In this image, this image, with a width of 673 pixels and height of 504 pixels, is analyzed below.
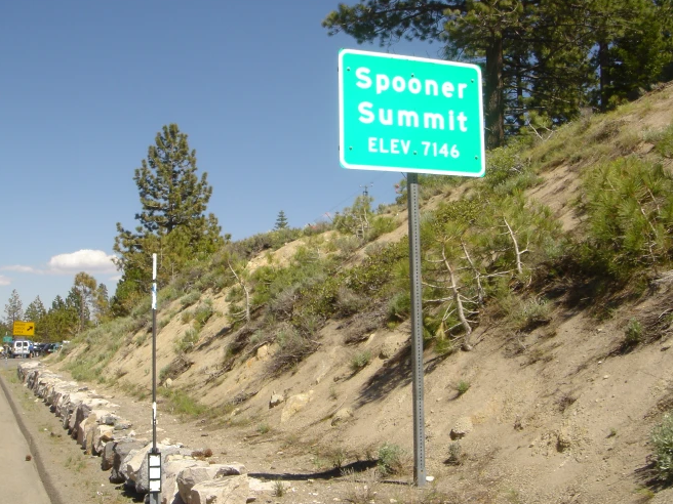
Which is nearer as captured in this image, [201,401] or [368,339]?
[368,339]

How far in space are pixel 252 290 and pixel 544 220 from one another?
11.3 metres

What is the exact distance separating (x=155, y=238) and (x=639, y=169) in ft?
131

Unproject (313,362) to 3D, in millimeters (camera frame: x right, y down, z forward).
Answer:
(-431, 2052, 12201)

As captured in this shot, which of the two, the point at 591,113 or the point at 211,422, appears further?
the point at 591,113

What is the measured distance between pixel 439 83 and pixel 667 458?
352cm

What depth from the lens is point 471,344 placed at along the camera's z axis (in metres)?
8.43

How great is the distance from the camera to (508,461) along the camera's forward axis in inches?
234

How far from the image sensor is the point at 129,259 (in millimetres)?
44740

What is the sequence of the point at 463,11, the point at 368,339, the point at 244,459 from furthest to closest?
the point at 463,11
the point at 368,339
the point at 244,459

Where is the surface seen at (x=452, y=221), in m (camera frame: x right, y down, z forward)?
(1.59, -0.41, 8.99)

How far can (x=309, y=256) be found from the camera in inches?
712

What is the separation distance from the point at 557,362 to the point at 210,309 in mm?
15472

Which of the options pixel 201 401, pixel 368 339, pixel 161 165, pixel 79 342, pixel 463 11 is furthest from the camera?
pixel 161 165

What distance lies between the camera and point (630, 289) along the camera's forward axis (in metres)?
7.07

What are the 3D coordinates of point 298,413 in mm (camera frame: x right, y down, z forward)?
(-621, 2603, 10572)

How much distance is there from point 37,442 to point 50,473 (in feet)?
11.4

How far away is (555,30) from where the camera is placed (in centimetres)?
1897

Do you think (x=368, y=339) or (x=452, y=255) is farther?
(x=368, y=339)

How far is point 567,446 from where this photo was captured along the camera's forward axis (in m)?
5.65

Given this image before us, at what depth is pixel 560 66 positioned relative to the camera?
2193cm

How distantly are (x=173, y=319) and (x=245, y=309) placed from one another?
801 cm

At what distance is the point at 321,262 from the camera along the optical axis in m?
17.3
